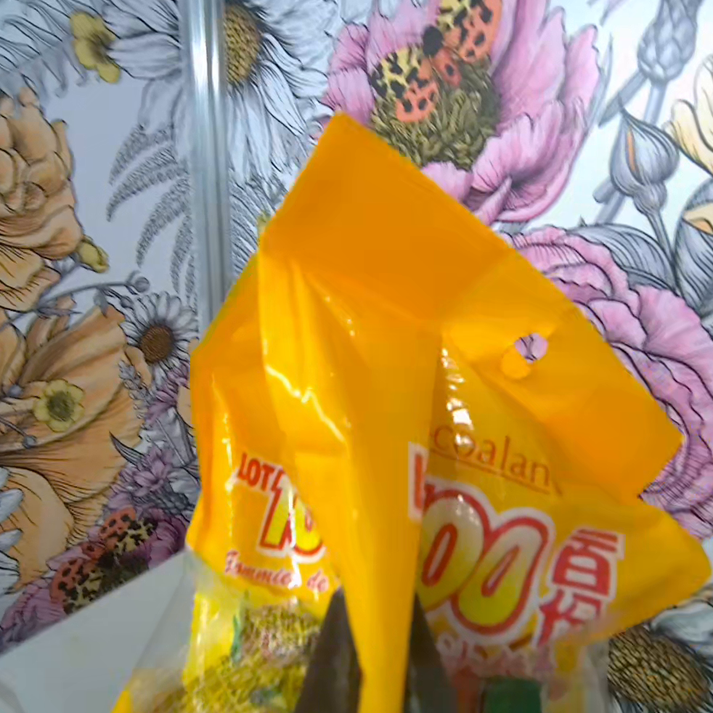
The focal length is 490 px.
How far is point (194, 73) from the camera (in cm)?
66.9
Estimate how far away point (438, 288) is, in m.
0.11
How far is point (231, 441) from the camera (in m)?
0.11
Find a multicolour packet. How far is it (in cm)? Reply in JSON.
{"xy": [433, 438], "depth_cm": 10.2}
